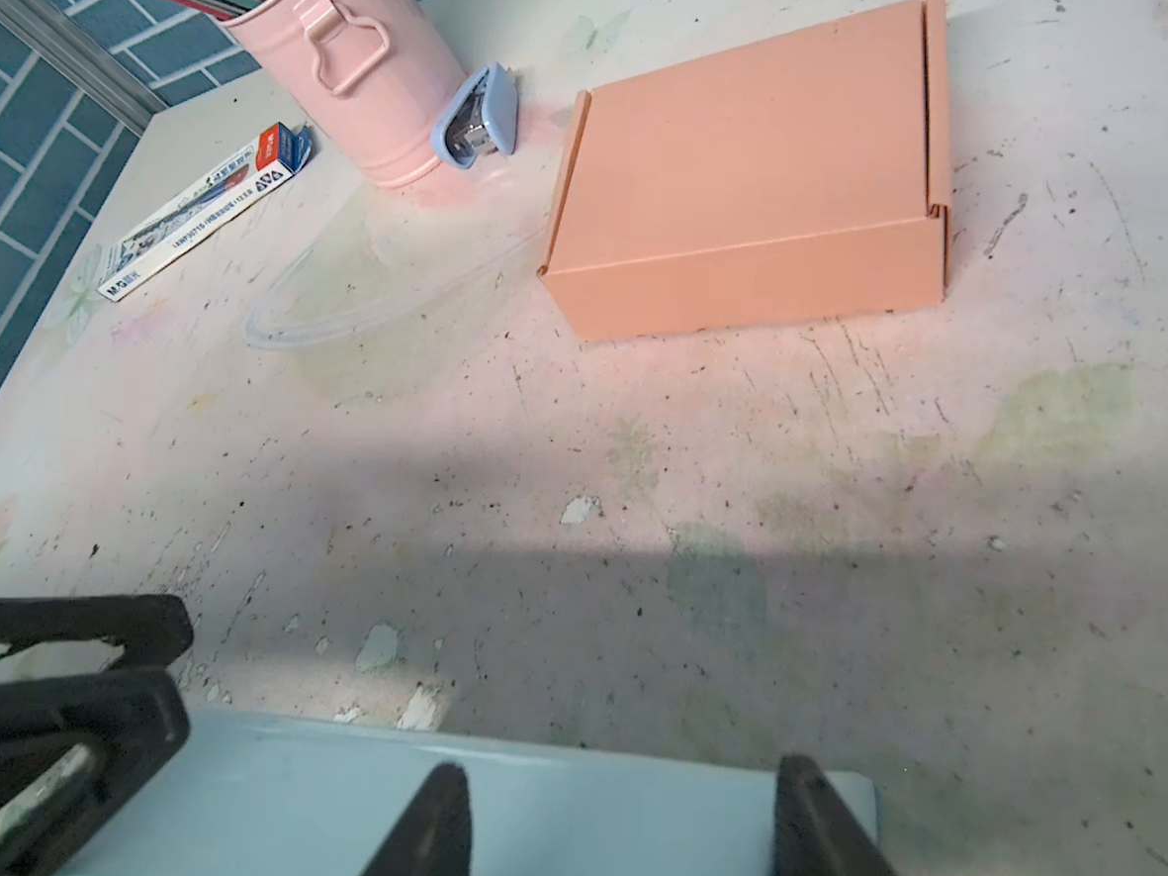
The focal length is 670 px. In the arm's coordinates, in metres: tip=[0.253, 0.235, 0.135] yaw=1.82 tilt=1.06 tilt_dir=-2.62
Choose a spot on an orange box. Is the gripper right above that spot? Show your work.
Orange box: pixel (753, 169)
Spot straight below the gripper: (801, 817)
Gap right in the image ≈ 0.023 m, ignoring height (the point only appears left of the landing spot because of the viewpoint)
Gap up in the image ≈ 0.194 m
Image right, in the arm's axes = (cos(yaw), sin(yaw)) = (cos(1.82), sin(1.82)) = (-0.247, 0.969)
Image up, in the arm's axes = (-sin(yaw), cos(yaw)) = (-0.969, -0.247)
Move = gap right * image right + gap up * image up = 0.023 * (-0.247, 0.969) + 0.194 * (-0.969, -0.247) = (-0.194, -0.026) m
New position = tip + move = (0.253, 0.235) + (-0.194, -0.026) = (0.059, 0.209) m
Distance to move = sqrt((-0.194)^2 + (-0.026)^2) = 0.196 m
Lined up (within 0.02 m)? 0.196 >= 0.02, so no
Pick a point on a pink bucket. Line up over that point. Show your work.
Pink bucket: pixel (344, 37)
Spot straight below the gripper: (801, 817)
Gap right in the image ≈ -0.169 m
Gap up in the image ≈ 0.338 m
Image right, in the arm's axes = (cos(yaw), sin(yaw)) = (cos(1.82), sin(1.82)) = (-0.247, 0.969)
Image up, in the arm's axes = (-sin(yaw), cos(yaw)) = (-0.969, -0.247)
Move = gap right * image right + gap up * image up = -0.169 * (-0.247, 0.969) + 0.338 * (-0.969, -0.247) = (-0.286, -0.247) m
New position = tip + move = (0.253, 0.235) + (-0.286, -0.247) = (-0.033, -0.012) m
Distance to move = sqrt((-0.286)^2 + (-0.247)^2) = 0.378 m
Lined up before the move (within 0.02 m)? 0.378 >= 0.02, so no
